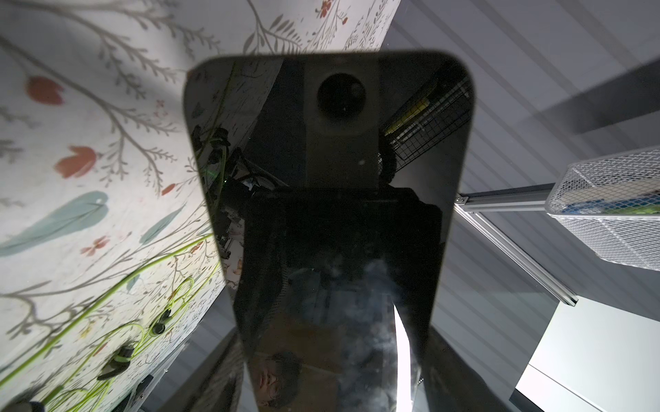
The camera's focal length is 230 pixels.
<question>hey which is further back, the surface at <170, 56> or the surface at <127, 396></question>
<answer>surface at <127, 396></answer>
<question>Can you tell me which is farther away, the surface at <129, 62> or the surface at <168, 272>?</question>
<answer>surface at <168, 272></answer>
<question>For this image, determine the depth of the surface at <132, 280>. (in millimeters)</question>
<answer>154</answer>
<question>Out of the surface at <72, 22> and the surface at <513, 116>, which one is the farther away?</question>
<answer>surface at <513, 116></answer>
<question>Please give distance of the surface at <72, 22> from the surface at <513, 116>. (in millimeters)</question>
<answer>527</answer>
